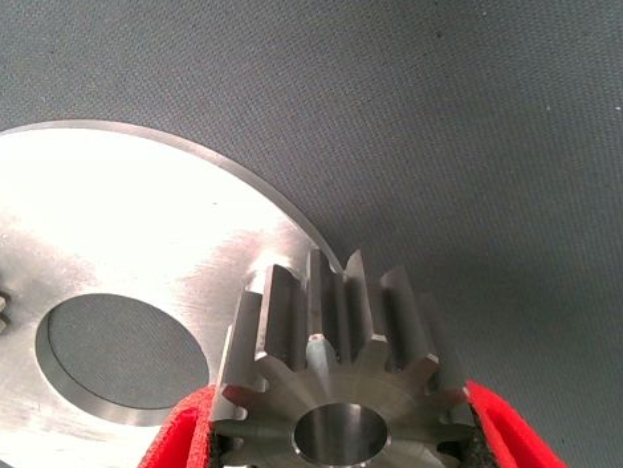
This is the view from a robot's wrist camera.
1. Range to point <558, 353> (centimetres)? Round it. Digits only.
14
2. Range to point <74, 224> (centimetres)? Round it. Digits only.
12
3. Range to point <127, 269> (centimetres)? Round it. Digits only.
13
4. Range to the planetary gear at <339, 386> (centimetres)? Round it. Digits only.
7
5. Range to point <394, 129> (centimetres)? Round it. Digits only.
12
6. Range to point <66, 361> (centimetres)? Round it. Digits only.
15
